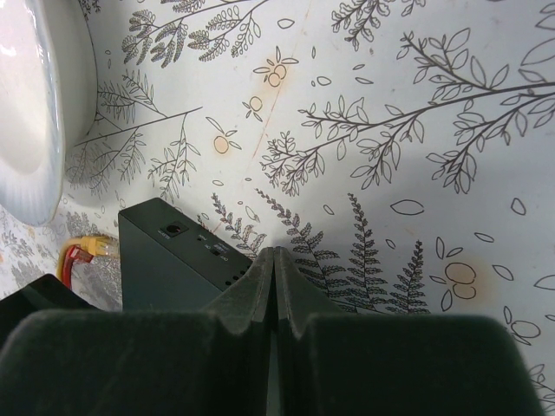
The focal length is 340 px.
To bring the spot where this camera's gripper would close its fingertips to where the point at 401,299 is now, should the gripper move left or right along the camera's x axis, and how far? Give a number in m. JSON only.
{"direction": "right", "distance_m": 0.047}

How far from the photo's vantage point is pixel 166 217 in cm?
17.8

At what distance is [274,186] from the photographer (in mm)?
141

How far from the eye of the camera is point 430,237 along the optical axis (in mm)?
110

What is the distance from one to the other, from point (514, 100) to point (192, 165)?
131 mm

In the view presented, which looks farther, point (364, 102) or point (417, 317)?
point (364, 102)

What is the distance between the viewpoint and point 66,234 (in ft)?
0.968

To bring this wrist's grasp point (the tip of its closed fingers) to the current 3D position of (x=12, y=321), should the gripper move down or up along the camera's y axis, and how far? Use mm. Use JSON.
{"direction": "down", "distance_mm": 58}

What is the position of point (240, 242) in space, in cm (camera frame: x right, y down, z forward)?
(-1.8, 1.5, 16.5)

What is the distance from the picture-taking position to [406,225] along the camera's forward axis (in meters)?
0.114

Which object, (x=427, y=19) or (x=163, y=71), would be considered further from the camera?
(x=163, y=71)

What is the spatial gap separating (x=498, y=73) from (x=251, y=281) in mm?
87

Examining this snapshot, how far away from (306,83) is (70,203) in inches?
9.17

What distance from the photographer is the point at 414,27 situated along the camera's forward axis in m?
0.093

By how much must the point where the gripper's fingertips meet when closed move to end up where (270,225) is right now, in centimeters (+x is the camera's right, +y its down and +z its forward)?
(-0.2, -1.3, 0.0)

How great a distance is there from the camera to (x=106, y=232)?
248 mm

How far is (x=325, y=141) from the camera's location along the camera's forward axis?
0.121 metres

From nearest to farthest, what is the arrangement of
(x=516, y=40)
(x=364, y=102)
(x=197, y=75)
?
(x=516, y=40) < (x=364, y=102) < (x=197, y=75)

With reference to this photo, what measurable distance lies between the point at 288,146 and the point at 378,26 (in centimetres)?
5.0

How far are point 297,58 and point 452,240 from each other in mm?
79

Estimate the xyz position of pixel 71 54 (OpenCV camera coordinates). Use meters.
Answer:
(-0.100, -0.076, 0.162)

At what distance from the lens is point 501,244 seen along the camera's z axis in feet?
0.324

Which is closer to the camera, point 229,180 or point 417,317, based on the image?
point 417,317

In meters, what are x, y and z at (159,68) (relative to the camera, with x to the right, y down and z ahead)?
(-0.055, -0.067, 0.157)

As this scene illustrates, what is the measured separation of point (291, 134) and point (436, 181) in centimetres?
5.3

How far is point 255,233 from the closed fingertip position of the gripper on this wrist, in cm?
1.5

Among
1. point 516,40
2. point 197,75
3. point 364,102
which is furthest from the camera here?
point 197,75
